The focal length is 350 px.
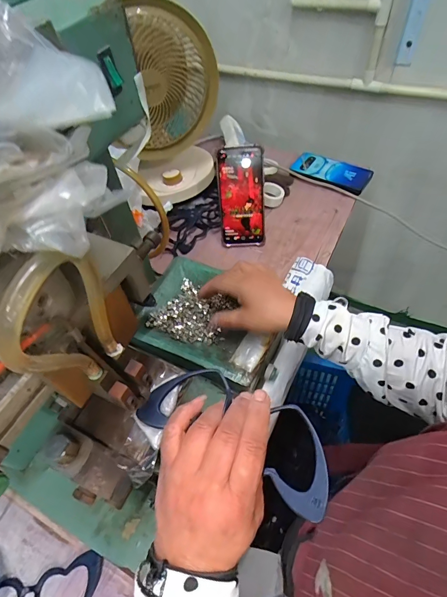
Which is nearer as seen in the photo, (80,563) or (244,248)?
(80,563)

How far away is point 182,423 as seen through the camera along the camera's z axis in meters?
0.26

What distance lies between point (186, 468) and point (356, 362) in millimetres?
244

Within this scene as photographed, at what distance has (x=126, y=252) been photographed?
22.3cm

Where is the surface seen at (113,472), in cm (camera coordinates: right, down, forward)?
(-8.3, 13.1, 26.1)

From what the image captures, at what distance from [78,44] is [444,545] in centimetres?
39.7

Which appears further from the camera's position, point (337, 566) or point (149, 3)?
point (149, 3)

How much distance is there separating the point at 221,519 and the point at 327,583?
10.7cm

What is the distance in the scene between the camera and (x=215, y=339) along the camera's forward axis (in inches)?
18.21

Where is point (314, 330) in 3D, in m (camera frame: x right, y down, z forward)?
(0.101, 0.036, 0.387)

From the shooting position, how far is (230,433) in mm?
238

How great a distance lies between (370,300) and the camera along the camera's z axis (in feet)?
4.43

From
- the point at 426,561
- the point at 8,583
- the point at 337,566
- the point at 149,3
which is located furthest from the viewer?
the point at 149,3

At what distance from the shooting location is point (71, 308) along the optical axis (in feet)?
0.64

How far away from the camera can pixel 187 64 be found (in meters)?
0.55

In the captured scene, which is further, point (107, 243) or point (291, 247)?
point (291, 247)

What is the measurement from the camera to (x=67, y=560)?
0.38 m

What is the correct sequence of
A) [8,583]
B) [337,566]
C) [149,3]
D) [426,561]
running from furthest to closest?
[149,3]
[8,583]
[337,566]
[426,561]

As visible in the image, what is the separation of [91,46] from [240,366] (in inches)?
13.09

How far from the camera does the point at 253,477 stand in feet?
0.74

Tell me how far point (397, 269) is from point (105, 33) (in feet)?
3.75

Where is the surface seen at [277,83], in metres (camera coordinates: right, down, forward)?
(0.138, -0.554, 0.898)

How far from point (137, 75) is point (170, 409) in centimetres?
27.4
